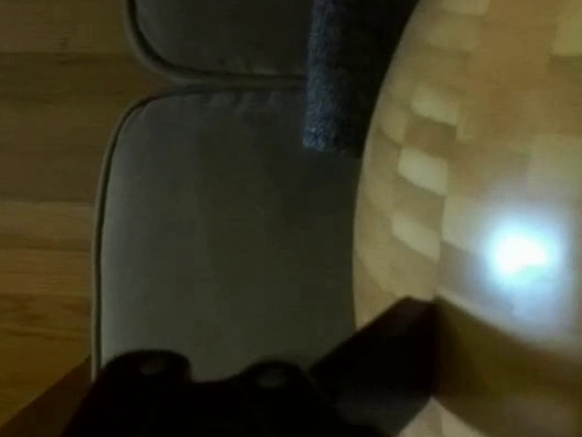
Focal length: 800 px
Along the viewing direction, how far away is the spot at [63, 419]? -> approx. 28 in
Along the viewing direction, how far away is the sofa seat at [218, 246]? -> approx. 18 in
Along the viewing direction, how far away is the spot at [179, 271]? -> approx. 19 in
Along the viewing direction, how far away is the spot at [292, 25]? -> approx. 18 in
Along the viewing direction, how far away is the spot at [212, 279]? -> approx. 18 in
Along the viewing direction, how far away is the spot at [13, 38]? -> approx. 36 in
